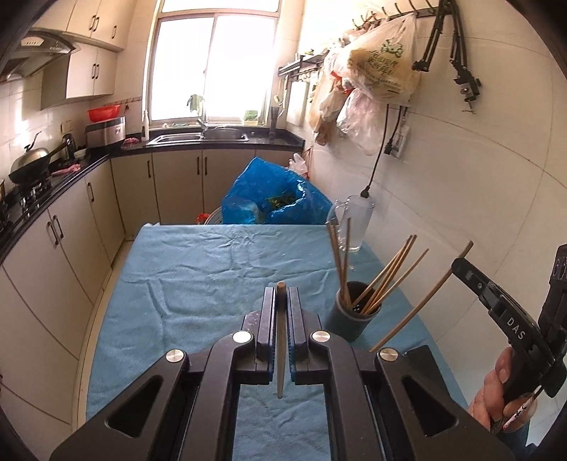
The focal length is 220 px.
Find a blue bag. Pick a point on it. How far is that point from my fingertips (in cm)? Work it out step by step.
Where the fingertips would meet: at (281, 294), depth ≈ 13.1 cm
Blue bag: at (258, 195), depth ≈ 90.0 cm
Forward = object depth − fingertip depth = 90.0 − 13.1 = 76.9 cm
Right of the fingertips ≈ -9.5 cm
Down from the fingertips ≈ -21.0 cm
Total distance = √(forward² + right² + down²) = √(76.9² + (-9.5)² + (-21.0)²) = 80.3 cm
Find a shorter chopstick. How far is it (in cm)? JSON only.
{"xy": [375, 306], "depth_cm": 33.8}
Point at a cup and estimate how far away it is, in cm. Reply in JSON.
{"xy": [359, 209], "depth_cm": 55.3}
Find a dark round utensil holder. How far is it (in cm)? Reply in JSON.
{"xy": [343, 322], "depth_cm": 33.9}
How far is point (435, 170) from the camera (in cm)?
48.4
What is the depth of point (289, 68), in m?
1.257
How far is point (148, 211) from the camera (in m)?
1.459
